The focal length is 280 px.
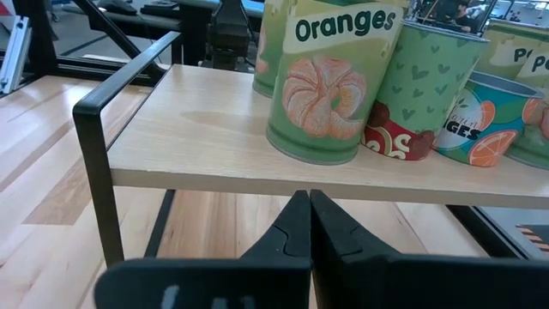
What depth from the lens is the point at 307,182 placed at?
0.529ft

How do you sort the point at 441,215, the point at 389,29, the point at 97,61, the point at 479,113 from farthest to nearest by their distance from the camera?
1. the point at 97,61
2. the point at 441,215
3. the point at 479,113
4. the point at 389,29

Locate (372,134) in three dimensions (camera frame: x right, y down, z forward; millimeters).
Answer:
(72, -17, 206)

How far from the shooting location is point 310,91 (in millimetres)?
160

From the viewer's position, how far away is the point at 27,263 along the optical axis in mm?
247

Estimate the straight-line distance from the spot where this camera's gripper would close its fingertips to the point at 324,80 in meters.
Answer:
0.077

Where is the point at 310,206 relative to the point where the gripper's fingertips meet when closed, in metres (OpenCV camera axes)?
(0.000, -0.003, -0.020)

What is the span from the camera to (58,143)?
1.294 ft

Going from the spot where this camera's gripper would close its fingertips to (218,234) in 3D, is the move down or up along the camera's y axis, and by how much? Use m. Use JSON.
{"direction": "down", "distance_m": 0.070}

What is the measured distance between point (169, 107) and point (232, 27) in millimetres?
391

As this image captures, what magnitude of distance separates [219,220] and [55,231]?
6.51 inches

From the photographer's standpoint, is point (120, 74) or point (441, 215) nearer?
point (120, 74)

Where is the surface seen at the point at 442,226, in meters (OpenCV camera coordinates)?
(0.237, 0.100, 0.395)

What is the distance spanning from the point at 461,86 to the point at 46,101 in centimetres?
61.1

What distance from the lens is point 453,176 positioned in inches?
7.62

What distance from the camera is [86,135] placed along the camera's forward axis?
129mm

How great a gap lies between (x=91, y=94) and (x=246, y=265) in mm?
135

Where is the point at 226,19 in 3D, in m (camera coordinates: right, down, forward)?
(-0.095, -0.264, 0.532)

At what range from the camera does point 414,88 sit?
17.9 centimetres

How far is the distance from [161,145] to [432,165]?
0.188 m

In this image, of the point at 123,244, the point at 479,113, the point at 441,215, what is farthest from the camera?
the point at 441,215

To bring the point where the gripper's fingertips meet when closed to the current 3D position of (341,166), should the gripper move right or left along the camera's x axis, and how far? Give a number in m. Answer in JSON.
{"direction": "right", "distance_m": 0.032}

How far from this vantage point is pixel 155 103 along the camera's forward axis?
0.694ft

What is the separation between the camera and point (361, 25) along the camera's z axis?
13.9 cm

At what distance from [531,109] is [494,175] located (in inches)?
1.99

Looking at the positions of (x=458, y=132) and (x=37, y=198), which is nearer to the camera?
(x=458, y=132)

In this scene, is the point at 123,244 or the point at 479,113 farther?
the point at 123,244
